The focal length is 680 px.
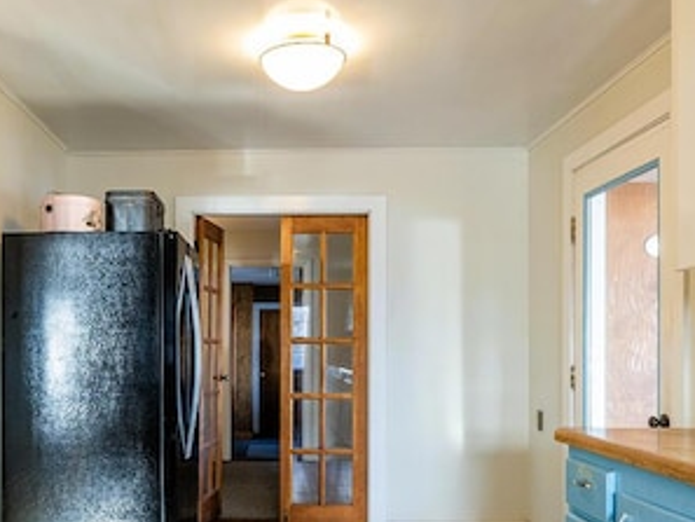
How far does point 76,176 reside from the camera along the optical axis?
13.4ft

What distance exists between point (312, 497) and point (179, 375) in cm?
164

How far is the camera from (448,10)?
2.62 meters

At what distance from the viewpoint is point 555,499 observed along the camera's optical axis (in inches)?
149

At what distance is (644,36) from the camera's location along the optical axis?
9.60 ft

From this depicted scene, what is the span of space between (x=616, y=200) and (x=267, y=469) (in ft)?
13.9

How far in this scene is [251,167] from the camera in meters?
4.21

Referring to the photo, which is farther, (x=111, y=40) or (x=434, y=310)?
(x=434, y=310)

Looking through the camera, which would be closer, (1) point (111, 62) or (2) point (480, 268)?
(1) point (111, 62)

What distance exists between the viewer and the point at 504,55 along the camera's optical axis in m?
3.05

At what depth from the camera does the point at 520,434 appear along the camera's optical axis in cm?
420

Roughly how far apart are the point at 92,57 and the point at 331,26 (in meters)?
1.00

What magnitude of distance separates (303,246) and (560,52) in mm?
1882

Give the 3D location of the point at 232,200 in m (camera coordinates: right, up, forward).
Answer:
(-0.72, 0.36, 4.15)

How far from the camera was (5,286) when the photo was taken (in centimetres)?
291

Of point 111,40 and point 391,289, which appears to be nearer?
point 111,40

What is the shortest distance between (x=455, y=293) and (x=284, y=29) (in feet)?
6.99

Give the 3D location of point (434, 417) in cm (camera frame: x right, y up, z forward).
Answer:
(51, -98, 417)

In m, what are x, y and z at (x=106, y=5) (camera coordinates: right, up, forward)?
(-0.86, 0.88, 2.41)

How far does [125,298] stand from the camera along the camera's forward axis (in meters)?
2.89

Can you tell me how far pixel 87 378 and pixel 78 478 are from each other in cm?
45
